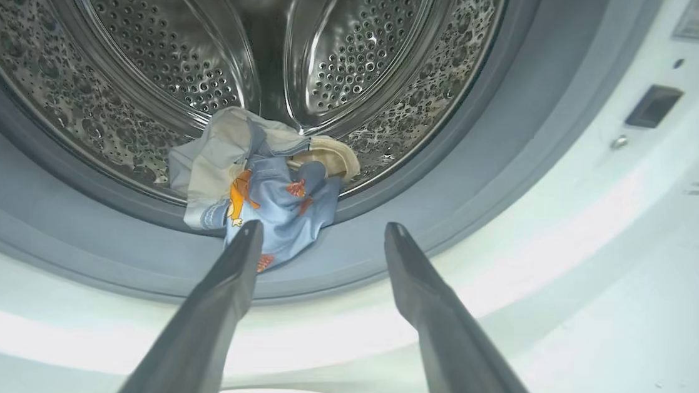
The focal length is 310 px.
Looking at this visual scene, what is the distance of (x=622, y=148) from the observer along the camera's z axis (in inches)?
7.03

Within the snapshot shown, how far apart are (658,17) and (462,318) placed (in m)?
0.157

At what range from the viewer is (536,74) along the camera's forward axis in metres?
0.154

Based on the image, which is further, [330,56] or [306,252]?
[330,56]

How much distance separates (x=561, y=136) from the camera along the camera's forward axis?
0.527ft

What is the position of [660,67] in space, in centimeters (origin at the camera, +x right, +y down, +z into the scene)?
(14.6, -6.1, 14.5)

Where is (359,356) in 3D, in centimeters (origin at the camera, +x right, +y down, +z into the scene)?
(0.8, 14.4, 27.7)

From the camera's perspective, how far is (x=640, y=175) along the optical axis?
18.8cm

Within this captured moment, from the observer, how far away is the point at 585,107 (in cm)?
15.0

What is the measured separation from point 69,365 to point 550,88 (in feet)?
1.146

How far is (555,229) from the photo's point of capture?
0.723 feet

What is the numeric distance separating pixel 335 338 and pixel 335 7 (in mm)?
393

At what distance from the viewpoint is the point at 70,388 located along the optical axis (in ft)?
0.763

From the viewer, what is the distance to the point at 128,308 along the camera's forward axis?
0.678 feet

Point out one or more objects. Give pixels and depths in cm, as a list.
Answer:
- grey gasket (121,253): 18.5 cm

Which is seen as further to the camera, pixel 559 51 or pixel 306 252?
pixel 306 252

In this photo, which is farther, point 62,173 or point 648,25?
point 62,173

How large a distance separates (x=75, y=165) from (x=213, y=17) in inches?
11.39
